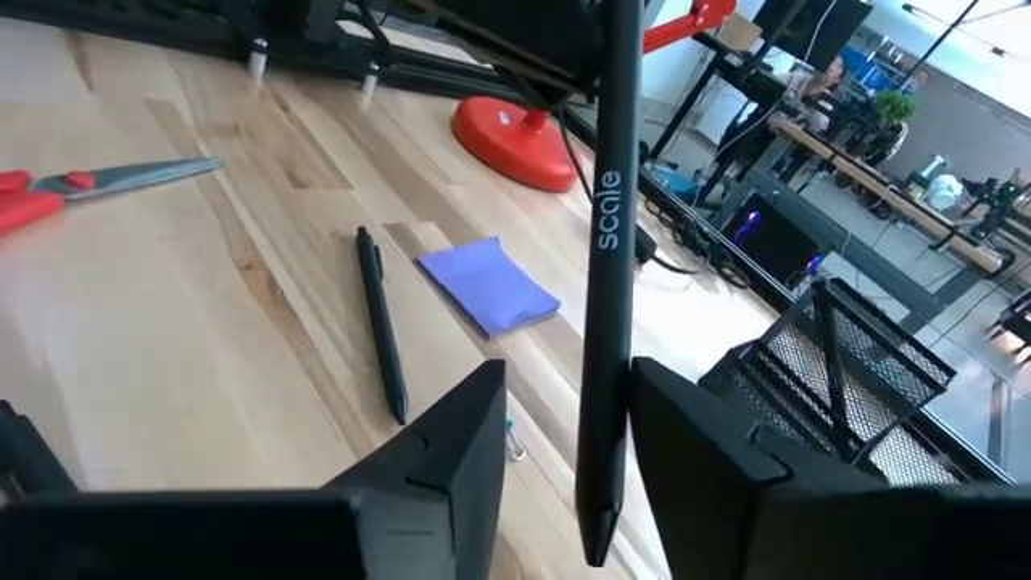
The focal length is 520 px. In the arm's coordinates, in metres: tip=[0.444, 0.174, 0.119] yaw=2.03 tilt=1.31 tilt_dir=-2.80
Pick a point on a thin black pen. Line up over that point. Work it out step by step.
Thin black pen: at (604, 274)
Where the gripper would land: (576, 380)
Gap right in the image ≈ -0.004 m
Gap up in the image ≈ 0.011 m
Image right, in the arm's axes = (cos(yaw), sin(yaw)) = (cos(2.03), sin(2.03)) = (-0.443, 0.896)
Image up, in the arm's axes = (-sin(yaw), cos(yaw)) = (-0.896, -0.443)
Move = gap right * image right + gap up * image up = -0.004 * (-0.443, 0.896) + 0.011 * (-0.896, -0.443) = (-0.008, -0.008) m
New position = tip + move = (0.444, 0.174) + (-0.008, -0.008) = (0.436, 0.166) m
Distance to move = sqrt((-0.008)^2 + (-0.008)^2) = 0.011 m
Lined up before moving (within 0.02 m)? 0.011 < 0.02, so yes
